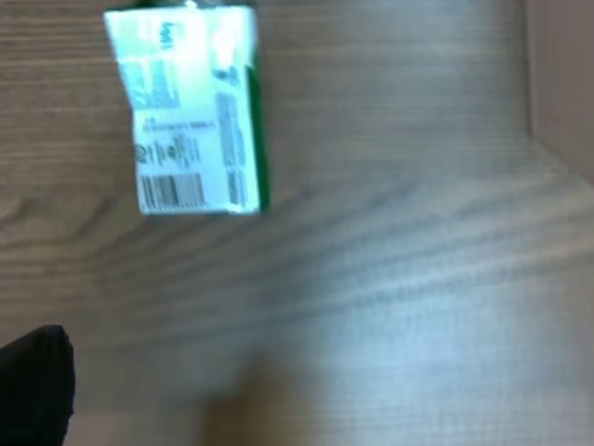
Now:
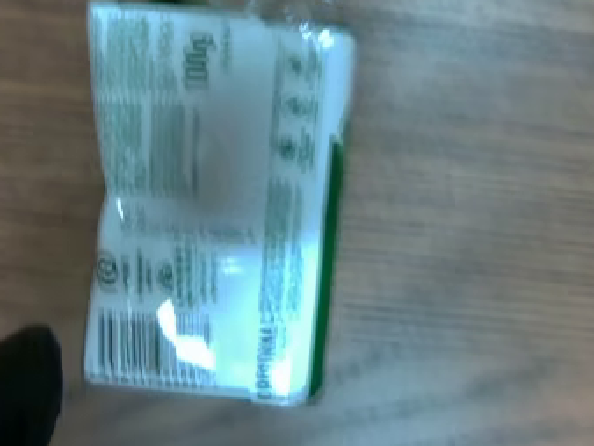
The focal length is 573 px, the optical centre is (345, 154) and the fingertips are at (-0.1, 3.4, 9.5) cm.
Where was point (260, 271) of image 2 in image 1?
[220, 142]
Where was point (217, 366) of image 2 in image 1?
[207, 196]
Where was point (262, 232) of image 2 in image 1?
[218, 122]
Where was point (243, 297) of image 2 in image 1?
[214, 157]
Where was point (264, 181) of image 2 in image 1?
[213, 94]
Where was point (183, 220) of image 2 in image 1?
[175, 121]
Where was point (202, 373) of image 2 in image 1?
[201, 201]
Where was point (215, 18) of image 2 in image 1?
[172, 10]
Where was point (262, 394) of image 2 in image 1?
[234, 208]
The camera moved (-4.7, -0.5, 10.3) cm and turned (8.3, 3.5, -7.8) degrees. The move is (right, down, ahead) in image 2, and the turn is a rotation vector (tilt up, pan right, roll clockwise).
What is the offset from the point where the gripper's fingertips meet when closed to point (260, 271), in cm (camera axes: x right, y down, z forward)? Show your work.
Match in image 1: (220, 142)
Lens distortion: small
Corrected for the turn = (220, 142) rotated by (-8.3, -3.5, 7.8) degrees = (179, 206)
Disparity in x = 179 - 260 = -81 px
Pixels from centre = 179 - 345 = -166 px
Depth = (focal length × move right - pixels from centre × move ahead) / disparity = (573 × (-4.7) - (-166) × 10.3) / (-81) = (-2693.1 - (-1709.8)) / (-81) = -983.3 / (-81) = 12.1 cm
Right of the camera = (x - centre x) × depth / focal length = (260 - 345) × 12.1 / 573 = -1.8 cm
Down from the camera = (y - centre y) × depth / focal length = (271 - 154) × 12.1 / 573 = 2.5 cm
Offset = (right, down, depth) - fingertips = (-1.8, 2.5, 12.1) - (-0.1, 3.4, 9.5) = (-1.7, -0.9, 2.6) cm
Between the fingers? no
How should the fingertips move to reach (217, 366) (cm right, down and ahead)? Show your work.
Match in image 1: (207, 196)
Lens distortion: small
Corrected for the turn = (207, 196) rotated by (-8.3, -3.5, 7.8) degrees = (156, 260)
Disparity in y = 260 - 366 = -106 px
Pixels from centre = 260 - 154 = 106 px
Depth = (focal length × move down - pixels from centre × move ahead) / disparity = (573 × (-0.5) - 106 × 10.3) / (-106) = (-286.5 - 1091.8) / (-106) = -1378.3 / (-106) = 13.0 cm
Right of the camera = (x - centre x) × depth / focal length = (217 - 345) × 13.0 / 573 = -2.9 cm
Down from the camera = (y - centre y) × depth / focal length = (366 - 154) × 13.0 / 573 = 4.8 cm
Offset = (right, down, depth) - fingertips = (-2.9, 4.8, 13.0) - (-0.1, 3.4, 9.5) = (-2.8, 1.4, 3.5) cm
Between the fingers? no
